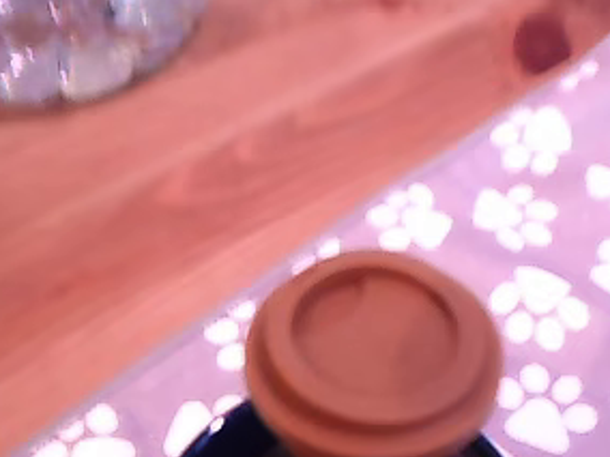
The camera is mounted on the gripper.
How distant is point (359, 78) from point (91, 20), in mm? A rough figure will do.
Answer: 117 mm
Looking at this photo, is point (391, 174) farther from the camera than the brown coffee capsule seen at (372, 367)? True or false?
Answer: True
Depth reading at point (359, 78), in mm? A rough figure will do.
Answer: 429 mm
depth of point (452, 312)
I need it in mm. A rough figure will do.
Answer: 110 mm
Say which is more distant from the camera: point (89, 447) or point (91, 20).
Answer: Point (91, 20)
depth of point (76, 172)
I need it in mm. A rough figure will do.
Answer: 391 mm
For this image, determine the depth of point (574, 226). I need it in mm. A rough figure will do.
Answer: 372 mm
